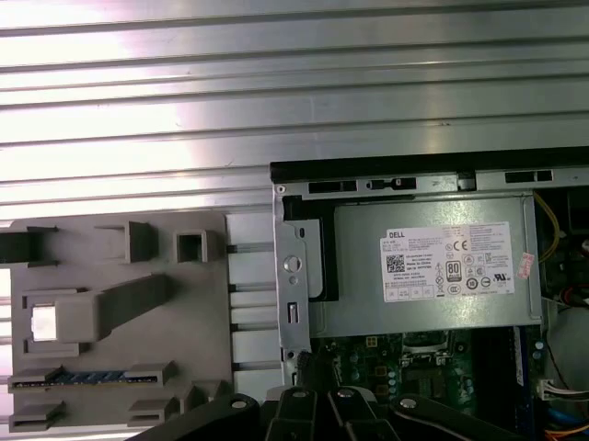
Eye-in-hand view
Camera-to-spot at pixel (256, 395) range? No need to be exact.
About 14 in.
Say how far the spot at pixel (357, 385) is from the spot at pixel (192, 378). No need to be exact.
About 6 in.
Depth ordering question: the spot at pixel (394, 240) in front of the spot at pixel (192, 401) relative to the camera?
Yes.
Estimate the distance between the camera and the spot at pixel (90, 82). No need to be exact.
About 15 in.
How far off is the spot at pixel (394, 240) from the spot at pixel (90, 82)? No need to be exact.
About 14 in.
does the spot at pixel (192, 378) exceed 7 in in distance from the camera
Yes.
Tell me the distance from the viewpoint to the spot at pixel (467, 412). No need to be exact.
About 14 in.
